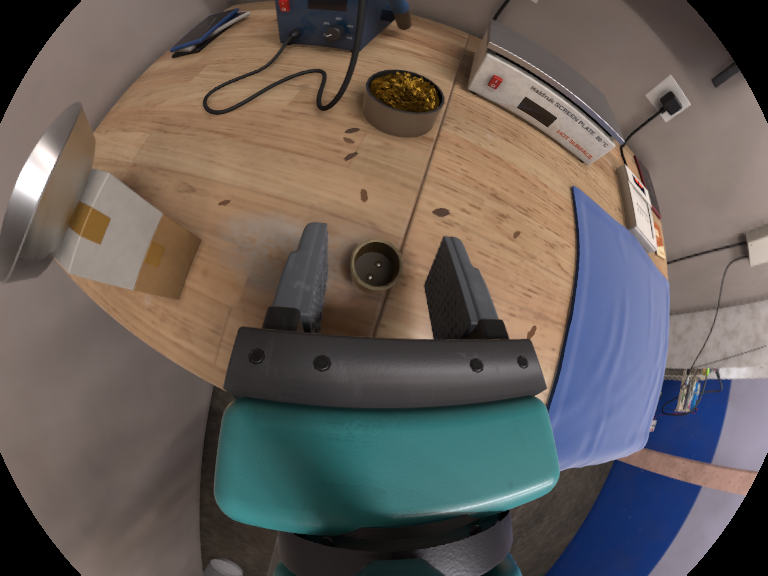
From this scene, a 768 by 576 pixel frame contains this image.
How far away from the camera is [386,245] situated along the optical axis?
150 millimetres

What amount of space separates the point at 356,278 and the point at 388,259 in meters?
0.034

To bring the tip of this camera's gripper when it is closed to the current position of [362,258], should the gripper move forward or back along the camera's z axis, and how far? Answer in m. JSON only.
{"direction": "forward", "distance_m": 0.034}

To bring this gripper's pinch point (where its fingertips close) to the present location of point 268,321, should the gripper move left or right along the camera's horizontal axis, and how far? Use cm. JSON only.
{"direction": "left", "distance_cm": 3.4}

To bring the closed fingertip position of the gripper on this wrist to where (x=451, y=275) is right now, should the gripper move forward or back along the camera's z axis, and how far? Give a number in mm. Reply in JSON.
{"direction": "back", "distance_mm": 22}

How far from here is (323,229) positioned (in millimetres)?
108

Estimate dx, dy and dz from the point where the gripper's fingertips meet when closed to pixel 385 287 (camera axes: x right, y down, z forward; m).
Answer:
(0.002, 0.016, 0.013)

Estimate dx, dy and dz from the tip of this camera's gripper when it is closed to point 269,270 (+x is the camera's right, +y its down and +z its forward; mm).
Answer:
(-75, 4, 25)

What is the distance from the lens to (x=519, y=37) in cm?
16.3

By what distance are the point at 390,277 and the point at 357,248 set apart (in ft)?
0.109

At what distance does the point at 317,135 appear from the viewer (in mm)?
177

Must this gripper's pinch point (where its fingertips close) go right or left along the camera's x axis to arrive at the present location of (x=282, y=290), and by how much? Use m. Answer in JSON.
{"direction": "left", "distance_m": 0.034}

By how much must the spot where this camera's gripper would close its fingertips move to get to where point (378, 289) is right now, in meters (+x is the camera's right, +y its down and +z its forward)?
(-0.002, 0.017, 0.012)

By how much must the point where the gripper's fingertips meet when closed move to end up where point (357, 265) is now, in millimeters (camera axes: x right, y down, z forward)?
(-16, 1, 33)

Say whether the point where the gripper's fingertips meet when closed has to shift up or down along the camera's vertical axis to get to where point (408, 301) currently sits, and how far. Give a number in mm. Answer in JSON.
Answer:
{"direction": "down", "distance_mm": 25}

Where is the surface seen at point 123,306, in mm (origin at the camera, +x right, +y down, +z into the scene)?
(-219, 16, 130)

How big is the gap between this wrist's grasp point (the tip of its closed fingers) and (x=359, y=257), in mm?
37

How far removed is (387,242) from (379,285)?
0.031 m

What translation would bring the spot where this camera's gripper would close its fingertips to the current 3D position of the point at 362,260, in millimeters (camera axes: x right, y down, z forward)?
(-13, -2, 34)

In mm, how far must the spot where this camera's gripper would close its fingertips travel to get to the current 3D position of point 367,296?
41
